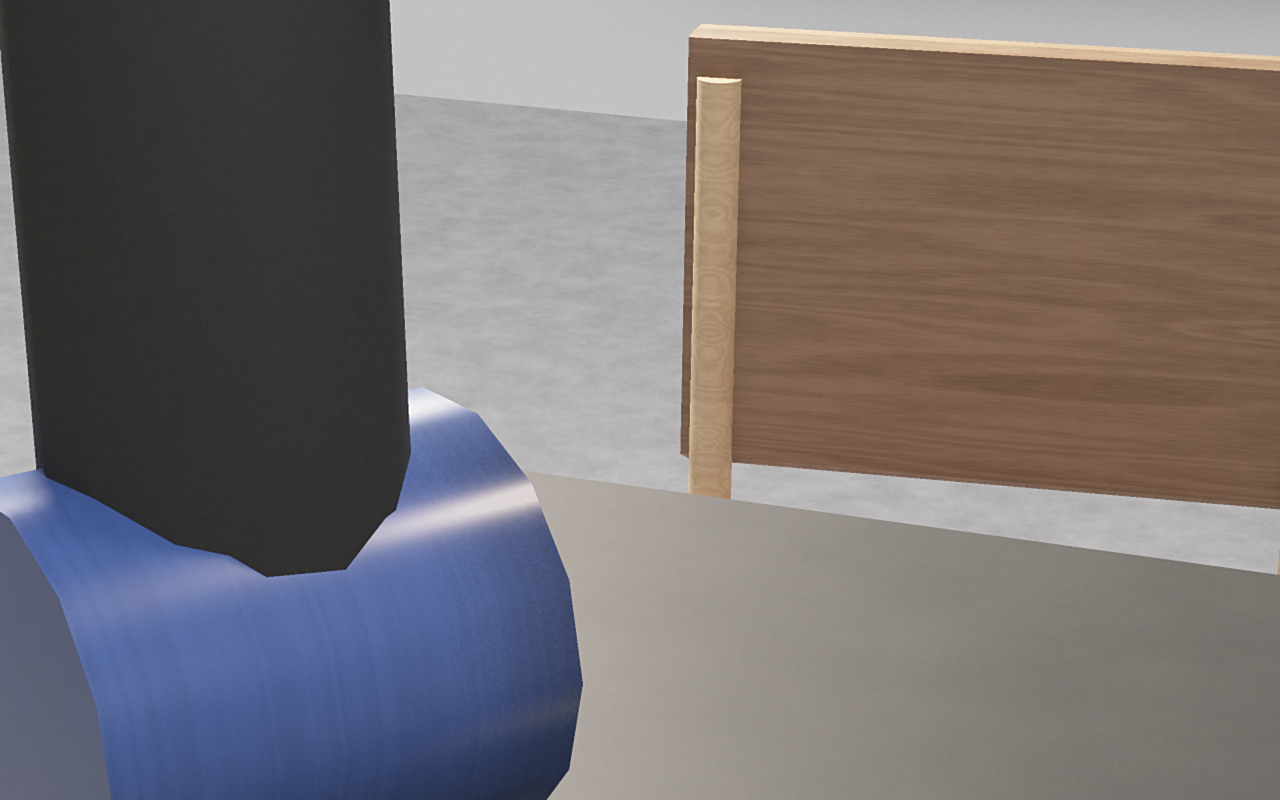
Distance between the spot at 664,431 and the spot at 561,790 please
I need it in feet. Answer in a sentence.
It comes to 8.7 feet.

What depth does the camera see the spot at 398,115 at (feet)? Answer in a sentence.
I'd estimate 17.0 feet.

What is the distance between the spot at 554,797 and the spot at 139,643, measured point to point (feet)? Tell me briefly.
Around 1.3 feet.

